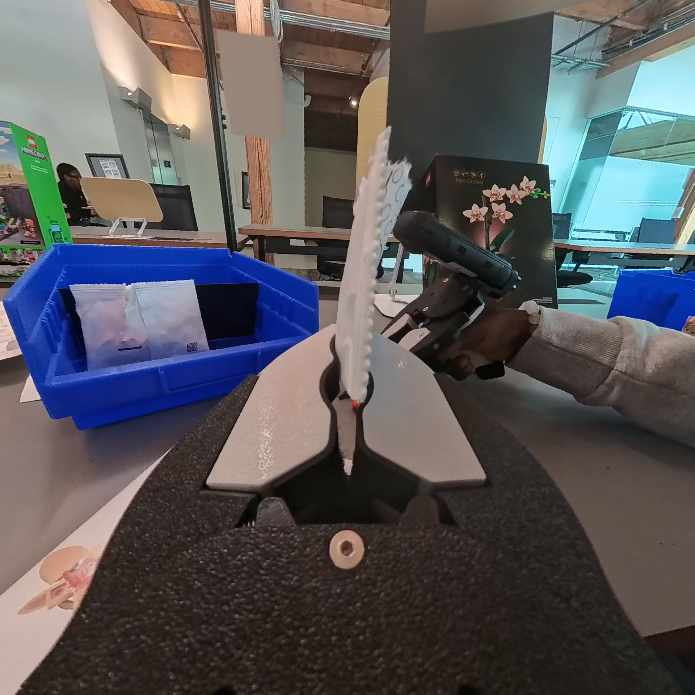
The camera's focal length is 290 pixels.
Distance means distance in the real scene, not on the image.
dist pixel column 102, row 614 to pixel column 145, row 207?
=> Straight line: 2136 mm.
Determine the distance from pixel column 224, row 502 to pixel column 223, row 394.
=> About 238 mm.
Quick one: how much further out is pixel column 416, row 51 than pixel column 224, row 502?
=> Something like 406 mm.
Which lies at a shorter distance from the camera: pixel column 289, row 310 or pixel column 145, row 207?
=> Pixel column 289, row 310, by the look of it.
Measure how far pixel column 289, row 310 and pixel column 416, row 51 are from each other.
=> The distance is about 485 mm.
